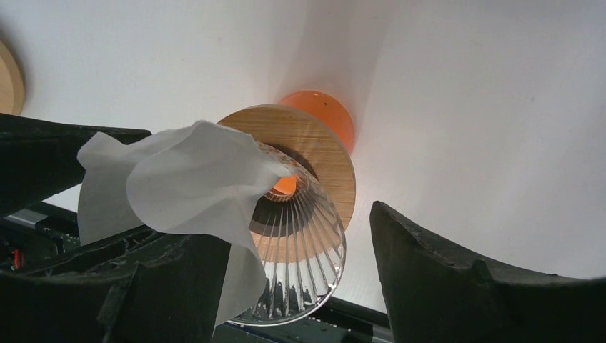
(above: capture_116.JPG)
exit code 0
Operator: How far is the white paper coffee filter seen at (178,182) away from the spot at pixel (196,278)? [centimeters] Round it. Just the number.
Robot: 3
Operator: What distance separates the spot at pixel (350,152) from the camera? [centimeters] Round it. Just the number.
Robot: 31
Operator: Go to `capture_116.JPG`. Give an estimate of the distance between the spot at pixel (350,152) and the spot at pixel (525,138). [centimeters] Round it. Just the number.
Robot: 16
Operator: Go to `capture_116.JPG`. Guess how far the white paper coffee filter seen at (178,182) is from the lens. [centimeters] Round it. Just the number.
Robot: 10
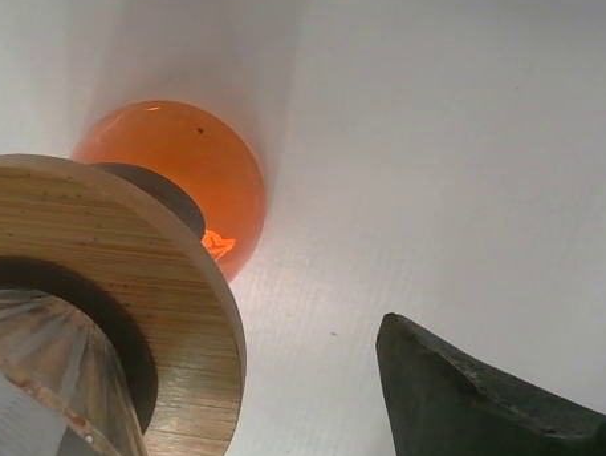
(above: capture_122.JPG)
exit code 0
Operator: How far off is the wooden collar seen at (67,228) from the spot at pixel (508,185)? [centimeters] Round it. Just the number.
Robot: 20
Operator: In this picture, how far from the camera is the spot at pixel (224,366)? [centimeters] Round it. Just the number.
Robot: 12
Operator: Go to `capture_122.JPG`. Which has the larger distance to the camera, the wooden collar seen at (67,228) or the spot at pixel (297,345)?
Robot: spot at pixel (297,345)
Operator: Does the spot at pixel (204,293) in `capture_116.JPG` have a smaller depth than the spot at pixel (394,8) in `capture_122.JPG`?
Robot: Yes
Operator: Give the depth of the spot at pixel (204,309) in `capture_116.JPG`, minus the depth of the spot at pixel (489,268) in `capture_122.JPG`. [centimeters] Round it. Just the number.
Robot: -17
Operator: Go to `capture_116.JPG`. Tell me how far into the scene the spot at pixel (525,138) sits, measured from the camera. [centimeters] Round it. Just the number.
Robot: 28
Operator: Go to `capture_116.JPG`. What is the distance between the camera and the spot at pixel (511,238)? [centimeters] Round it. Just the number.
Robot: 31
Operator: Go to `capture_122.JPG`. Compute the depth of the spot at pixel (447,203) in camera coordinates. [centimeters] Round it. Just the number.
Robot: 26
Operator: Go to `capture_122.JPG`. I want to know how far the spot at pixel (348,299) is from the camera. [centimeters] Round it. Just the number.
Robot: 28
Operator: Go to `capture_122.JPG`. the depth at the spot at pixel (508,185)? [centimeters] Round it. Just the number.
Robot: 26
